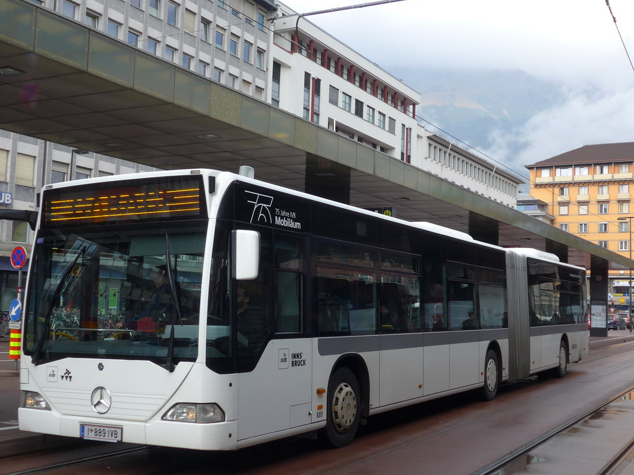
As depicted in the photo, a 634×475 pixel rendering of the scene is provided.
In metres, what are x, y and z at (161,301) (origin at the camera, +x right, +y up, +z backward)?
(-1.45, -0.60, -7.51)

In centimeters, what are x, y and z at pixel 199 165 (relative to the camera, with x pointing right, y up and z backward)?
(-291, 178, -2002)

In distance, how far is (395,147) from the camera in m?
72.6

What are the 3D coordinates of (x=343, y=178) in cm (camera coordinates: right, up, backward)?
(67, 148, -2031)

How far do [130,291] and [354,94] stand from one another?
59918 mm

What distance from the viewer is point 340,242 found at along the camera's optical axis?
31.7 feet

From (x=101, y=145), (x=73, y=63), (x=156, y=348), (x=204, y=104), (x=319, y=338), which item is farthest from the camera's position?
(x=101, y=145)

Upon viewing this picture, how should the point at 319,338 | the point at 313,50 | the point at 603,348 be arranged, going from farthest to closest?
the point at 313,50 → the point at 603,348 → the point at 319,338

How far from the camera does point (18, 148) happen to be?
40530 mm

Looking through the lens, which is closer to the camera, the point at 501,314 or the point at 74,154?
the point at 501,314

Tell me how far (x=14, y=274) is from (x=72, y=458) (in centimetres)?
3475

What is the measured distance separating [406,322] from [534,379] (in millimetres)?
10012

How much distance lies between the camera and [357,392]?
32.5 ft

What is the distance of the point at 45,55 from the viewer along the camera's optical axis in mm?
11002

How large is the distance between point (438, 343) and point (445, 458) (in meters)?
3.64

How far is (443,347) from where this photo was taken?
1272 centimetres

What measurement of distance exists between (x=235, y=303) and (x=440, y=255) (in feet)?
19.5

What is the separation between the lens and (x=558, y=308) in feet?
65.1

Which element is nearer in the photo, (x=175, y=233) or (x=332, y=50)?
(x=175, y=233)

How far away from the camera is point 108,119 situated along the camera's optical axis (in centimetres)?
1478

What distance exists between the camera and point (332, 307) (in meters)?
9.39

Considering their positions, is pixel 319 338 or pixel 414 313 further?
pixel 414 313

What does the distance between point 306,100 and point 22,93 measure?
157 ft
